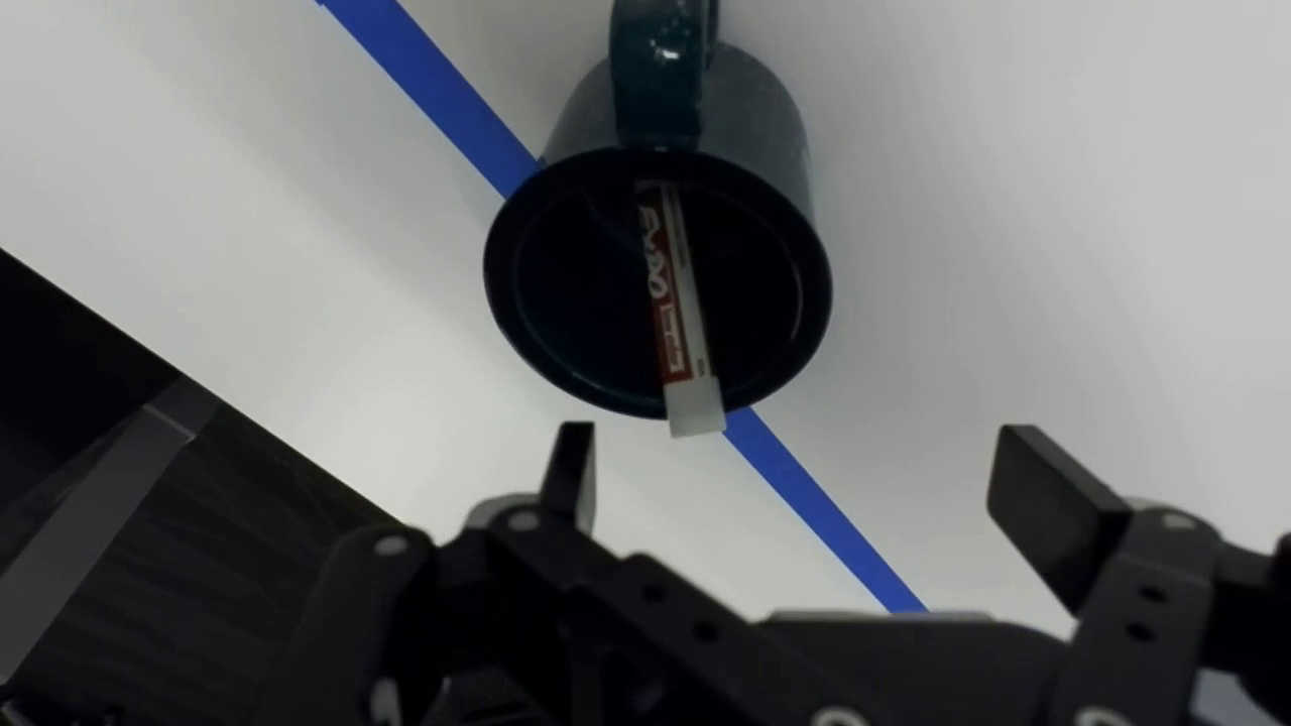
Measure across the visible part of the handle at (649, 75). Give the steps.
Actual span: about 2.4 cm
Endpoints: (610, 75), (703, 75)
Span in the image = 703 - 610 = 93 px
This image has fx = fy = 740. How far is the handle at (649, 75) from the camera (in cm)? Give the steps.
Distance = focal length * actual span / span in the image = 740 * 2.4 / 93 = 19.1 cm
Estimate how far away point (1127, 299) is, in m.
0.314
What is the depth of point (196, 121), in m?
0.304
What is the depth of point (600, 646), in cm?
9.3
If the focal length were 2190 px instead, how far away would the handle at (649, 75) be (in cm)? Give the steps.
Distance = focal length * actual span / span in the image = 2190 * 2.4 / 93 = 56.5 cm
